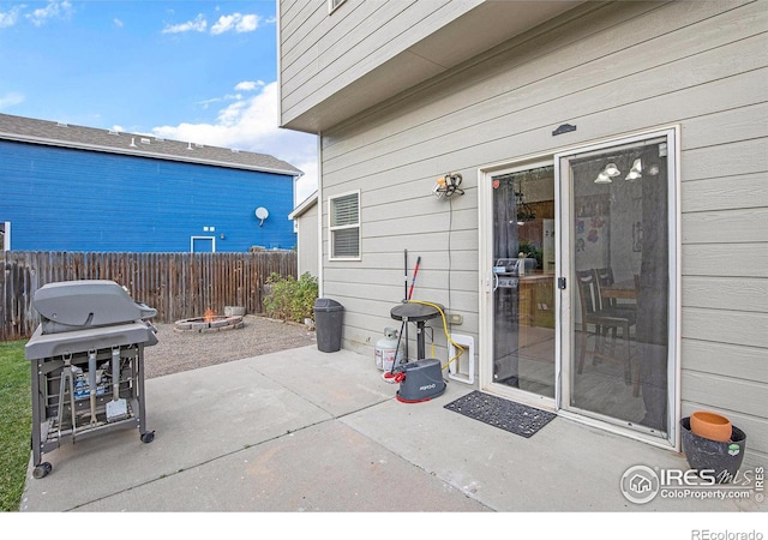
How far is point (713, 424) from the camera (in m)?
2.148
